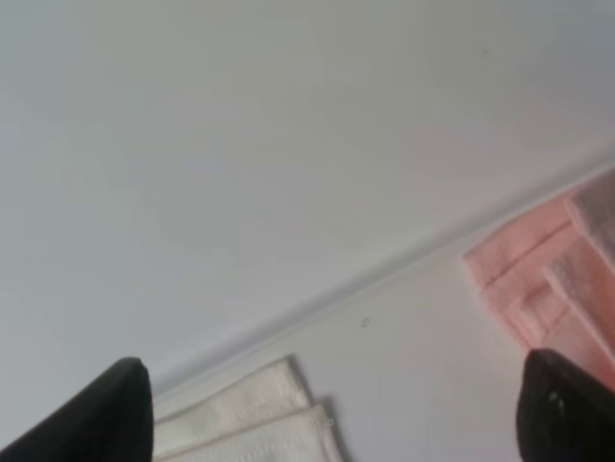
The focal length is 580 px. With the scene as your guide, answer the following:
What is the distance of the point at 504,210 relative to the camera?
26.5 centimetres

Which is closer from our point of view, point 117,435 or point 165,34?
point 117,435

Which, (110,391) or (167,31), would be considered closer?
(110,391)

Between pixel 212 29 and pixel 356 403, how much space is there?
18.3 cm

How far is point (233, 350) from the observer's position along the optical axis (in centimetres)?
27.6

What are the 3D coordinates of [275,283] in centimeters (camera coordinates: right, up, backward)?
(-1.5, -2.6, -27.3)

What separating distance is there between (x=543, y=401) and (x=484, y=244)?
0.176 m

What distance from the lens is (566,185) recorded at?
264 mm

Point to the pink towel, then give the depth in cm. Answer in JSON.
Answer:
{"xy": [548, 279], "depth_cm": 26.6}

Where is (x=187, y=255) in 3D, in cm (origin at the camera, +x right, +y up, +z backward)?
(-5.5, -1.2, -27.3)

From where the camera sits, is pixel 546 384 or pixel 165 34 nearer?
pixel 546 384

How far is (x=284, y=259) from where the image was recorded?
0.272 metres

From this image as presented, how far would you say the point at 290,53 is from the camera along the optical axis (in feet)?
0.869

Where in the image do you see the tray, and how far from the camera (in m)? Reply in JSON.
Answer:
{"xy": [241, 144], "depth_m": 0.268}

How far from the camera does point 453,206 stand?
0.266m

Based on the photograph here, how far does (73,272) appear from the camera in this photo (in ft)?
0.903

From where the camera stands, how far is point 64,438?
3.08 inches

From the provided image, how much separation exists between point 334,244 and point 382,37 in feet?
0.314
